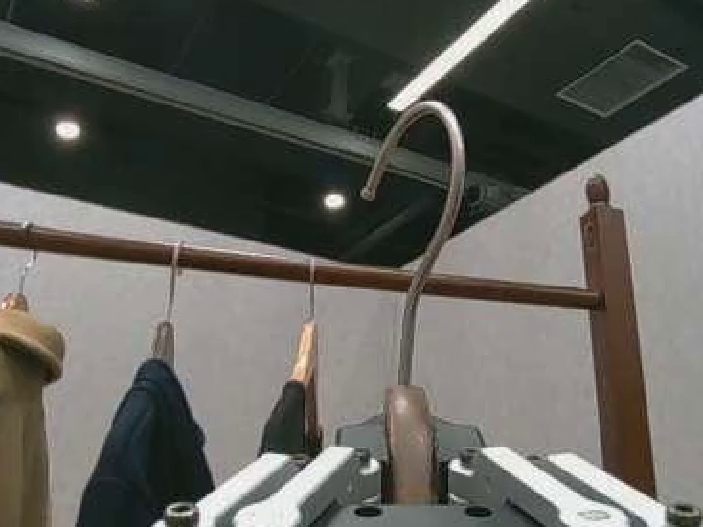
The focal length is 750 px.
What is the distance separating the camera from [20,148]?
522.1 cm

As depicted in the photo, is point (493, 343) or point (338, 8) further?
point (338, 8)

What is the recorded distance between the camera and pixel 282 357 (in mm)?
2507

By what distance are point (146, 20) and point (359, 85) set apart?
1317 millimetres

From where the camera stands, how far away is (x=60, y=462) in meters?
2.127

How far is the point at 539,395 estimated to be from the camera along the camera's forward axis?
79.00 inches

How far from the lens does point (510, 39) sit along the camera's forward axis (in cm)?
374.5

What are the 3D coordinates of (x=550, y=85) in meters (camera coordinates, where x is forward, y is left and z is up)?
(4.042, -1.084, 0.969)

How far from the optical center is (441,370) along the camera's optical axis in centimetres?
246.6

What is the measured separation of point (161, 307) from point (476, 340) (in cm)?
100.4

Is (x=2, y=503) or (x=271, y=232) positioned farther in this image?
(x=271, y=232)

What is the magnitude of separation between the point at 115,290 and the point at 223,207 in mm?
3534

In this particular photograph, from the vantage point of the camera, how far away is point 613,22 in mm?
3617

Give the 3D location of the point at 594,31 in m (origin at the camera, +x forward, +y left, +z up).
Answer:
(3.686, -1.210, 1.153)

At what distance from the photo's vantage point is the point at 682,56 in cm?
380.4

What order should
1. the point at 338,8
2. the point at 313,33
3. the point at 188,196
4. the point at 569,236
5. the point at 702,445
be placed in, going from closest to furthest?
the point at 702,445, the point at 569,236, the point at 338,8, the point at 313,33, the point at 188,196

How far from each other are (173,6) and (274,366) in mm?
2640

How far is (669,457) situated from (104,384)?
158.2 centimetres

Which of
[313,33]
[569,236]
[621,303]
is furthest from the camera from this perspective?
[313,33]

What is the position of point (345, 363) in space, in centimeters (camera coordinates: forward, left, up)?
(267.3, 1.8, -35.5)

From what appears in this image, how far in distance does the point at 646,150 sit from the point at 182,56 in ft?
11.171

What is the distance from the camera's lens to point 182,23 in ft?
14.420

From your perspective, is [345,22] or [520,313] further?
[345,22]
